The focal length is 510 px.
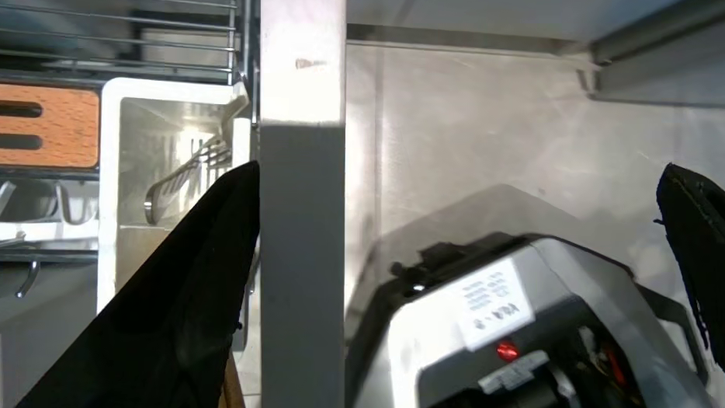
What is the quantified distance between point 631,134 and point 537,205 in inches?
9.56

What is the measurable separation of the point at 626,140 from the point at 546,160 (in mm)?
178

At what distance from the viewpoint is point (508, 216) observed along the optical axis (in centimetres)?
95.8

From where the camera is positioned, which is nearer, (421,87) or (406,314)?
(406,314)

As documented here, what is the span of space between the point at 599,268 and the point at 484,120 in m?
0.366

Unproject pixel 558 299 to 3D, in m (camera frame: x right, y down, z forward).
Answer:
(0.271, 0.133, 0.683)

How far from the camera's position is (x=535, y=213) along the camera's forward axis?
96.4 centimetres

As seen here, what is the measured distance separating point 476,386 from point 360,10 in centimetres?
53.2

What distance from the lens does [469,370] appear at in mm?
671

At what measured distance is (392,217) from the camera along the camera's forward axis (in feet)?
3.039

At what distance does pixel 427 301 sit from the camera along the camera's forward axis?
672mm

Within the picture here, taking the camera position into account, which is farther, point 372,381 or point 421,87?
point 421,87

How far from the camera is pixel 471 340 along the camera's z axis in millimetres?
676

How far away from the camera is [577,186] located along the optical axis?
0.970 metres

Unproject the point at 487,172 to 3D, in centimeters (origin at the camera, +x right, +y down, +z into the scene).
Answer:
(23.4, -5.9, 94.4)

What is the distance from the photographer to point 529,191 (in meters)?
0.958

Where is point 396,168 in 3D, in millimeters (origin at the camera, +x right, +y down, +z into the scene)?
(61, -65, 923)

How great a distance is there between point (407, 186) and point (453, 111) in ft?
0.534

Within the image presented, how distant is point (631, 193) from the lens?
38.89 inches

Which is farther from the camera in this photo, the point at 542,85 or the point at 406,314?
the point at 542,85

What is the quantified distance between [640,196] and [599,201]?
3.62 inches
